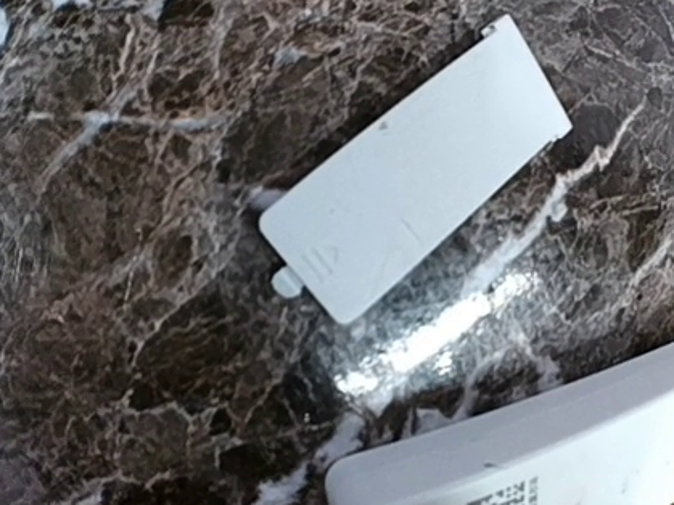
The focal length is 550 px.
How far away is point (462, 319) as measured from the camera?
10.4cm

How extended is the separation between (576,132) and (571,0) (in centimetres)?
2.9

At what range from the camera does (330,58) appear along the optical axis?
3.48 inches

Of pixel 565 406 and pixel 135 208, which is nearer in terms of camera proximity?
pixel 135 208

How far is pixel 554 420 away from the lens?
0.321 feet

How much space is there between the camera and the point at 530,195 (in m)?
0.105

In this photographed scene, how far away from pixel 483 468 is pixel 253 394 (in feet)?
0.137

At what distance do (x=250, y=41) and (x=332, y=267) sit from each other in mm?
39

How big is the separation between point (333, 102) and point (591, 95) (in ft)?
0.192

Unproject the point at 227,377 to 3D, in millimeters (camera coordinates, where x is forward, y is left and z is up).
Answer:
(90, 19, -21)

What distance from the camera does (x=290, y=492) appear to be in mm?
97

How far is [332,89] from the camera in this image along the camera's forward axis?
0.293 feet

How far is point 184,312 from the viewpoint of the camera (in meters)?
0.087

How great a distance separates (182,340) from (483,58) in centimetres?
7.2

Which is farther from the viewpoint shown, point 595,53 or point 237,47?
point 595,53

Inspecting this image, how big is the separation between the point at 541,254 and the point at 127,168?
0.263 feet

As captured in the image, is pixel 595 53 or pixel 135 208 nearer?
pixel 135 208

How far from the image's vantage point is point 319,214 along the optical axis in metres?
0.088

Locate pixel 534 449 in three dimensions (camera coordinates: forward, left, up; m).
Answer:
(0.091, -0.035, -0.036)

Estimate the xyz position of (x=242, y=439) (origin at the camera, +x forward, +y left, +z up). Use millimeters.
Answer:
(93, 17, -33)

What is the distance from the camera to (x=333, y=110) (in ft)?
0.295
